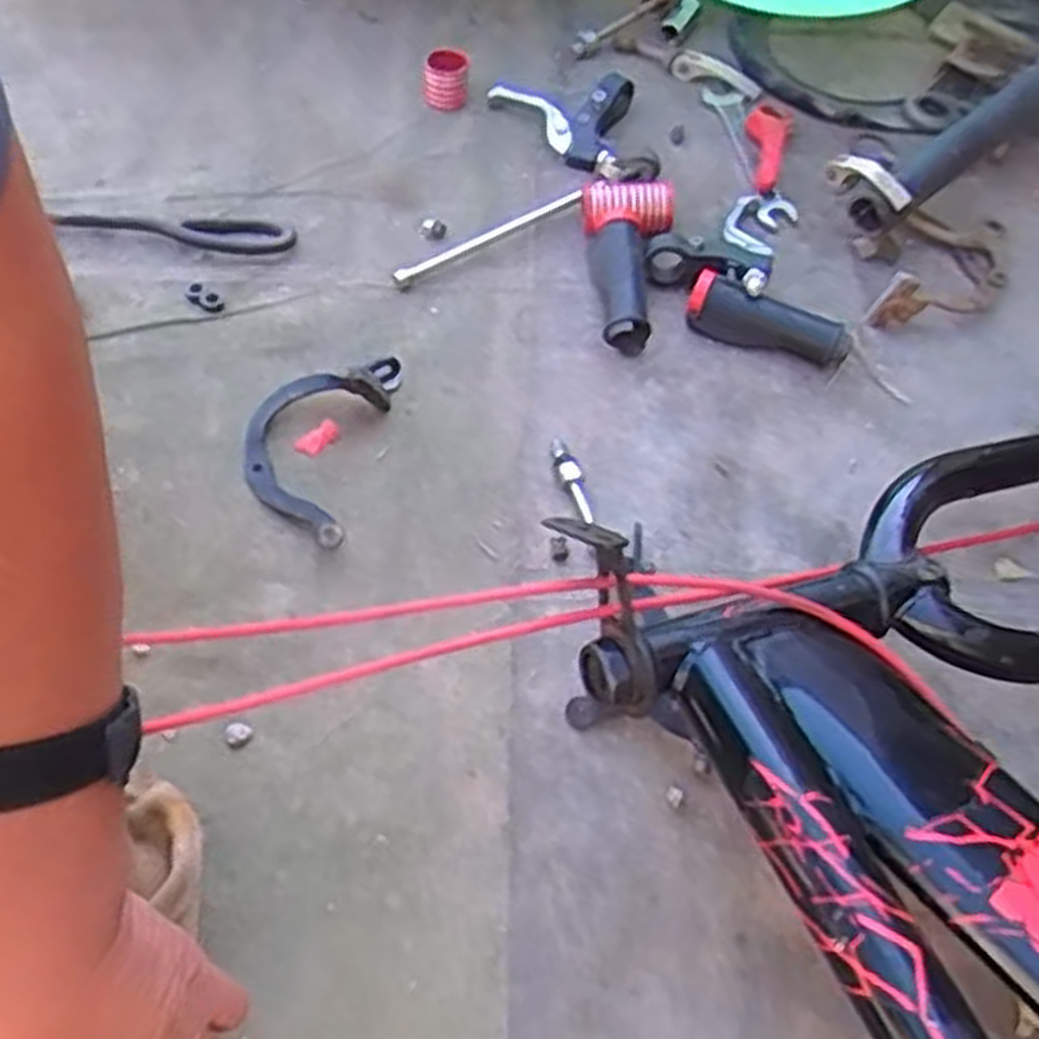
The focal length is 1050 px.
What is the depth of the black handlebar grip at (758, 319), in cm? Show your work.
Edges: (688, 296), (844, 359)
Real size ≈ 10.6 cm
Size in the image = √((844 − 688)² + (359 − 296)²) = 168 px
Distance from the camera = focal length × real size ÷ size in the image = 1050 × 10.6 ÷ 168 = 66.2 cm
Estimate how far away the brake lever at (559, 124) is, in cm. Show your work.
Edges: (488, 104), (634, 91)
Real size ≈ 10.7 cm
Size in the image = √((634 − 488)² + (104 − 91)²) = 147 px
Distance from the camera = focal length × real size ÷ size in the image = 1050 × 10.7 ÷ 147 = 76.4 cm
